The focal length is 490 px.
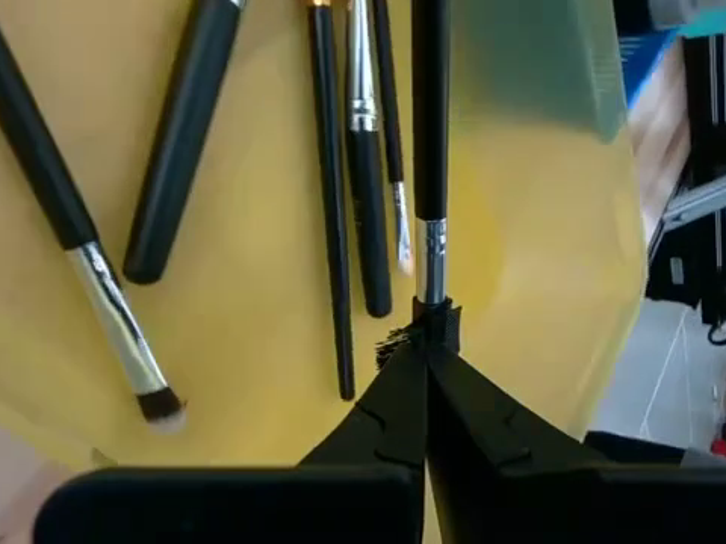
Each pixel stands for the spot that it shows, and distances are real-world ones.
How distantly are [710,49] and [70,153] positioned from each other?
528 mm

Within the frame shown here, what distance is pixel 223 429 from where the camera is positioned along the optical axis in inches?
5.96

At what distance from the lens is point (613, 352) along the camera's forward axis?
201 millimetres

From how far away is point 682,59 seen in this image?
450mm

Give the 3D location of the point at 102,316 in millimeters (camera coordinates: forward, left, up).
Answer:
(118, 62, -11)

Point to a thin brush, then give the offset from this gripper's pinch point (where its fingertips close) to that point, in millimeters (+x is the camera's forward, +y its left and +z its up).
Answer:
[430, 136], offset (-18, 1, 45)

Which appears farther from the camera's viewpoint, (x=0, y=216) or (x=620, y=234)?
(x=620, y=234)

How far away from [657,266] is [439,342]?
0.635m

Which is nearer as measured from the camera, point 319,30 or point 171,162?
point 171,162

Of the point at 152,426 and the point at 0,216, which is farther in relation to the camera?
the point at 152,426

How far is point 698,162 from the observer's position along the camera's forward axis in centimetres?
50.1

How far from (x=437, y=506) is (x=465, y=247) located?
15.8 centimetres

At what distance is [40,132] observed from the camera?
10.3 centimetres

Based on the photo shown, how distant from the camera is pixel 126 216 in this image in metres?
0.125

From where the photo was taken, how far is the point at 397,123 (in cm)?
17.5

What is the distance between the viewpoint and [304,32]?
0.155 metres

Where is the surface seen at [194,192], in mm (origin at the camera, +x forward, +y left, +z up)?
(137, 47, 22)

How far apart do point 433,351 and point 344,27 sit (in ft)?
0.383
